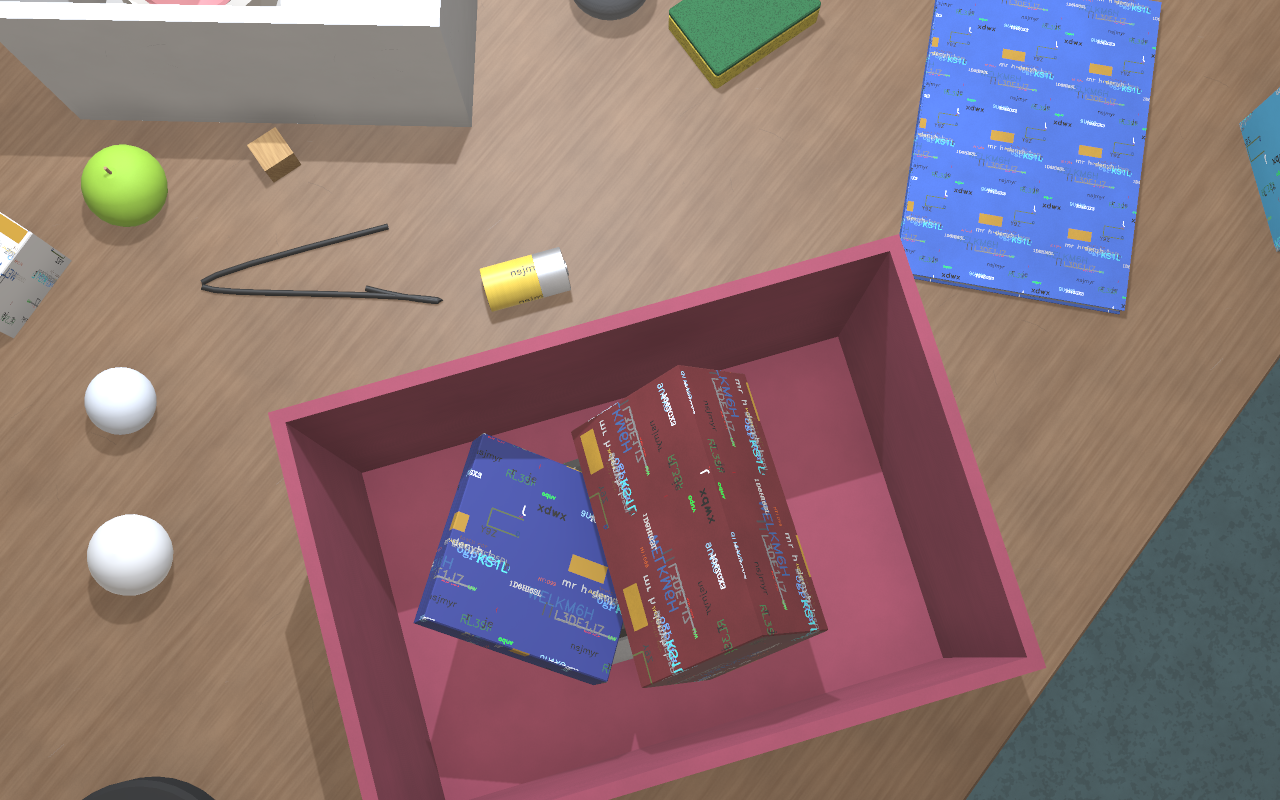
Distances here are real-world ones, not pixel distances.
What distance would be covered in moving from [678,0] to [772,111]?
0.116 metres

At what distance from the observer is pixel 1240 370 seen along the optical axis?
3.322 ft

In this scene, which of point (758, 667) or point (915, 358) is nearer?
point (915, 358)

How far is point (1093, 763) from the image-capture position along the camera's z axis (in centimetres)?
186.5

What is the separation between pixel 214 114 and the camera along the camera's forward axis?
1035 millimetres

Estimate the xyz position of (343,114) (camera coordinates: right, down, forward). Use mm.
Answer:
(-223, -215, 1030)

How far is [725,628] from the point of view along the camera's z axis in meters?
0.776

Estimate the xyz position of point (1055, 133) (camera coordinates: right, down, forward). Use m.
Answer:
(0.314, -0.201, 1.035)

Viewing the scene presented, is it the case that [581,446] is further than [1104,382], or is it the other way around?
[1104,382]

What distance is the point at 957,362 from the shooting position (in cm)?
101.4

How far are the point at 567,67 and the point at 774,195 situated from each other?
0.619ft

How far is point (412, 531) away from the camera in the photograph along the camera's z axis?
3.244 ft

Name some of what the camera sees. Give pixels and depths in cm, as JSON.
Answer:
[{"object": "block", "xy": [274, 154], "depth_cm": 101.9}, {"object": "box", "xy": [524, 565], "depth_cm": 85.2}]

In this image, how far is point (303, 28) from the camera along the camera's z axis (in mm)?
889

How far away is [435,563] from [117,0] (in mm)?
544

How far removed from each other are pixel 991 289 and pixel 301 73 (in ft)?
1.719

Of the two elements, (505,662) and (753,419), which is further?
(505,662)

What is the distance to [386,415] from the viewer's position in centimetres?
84.0
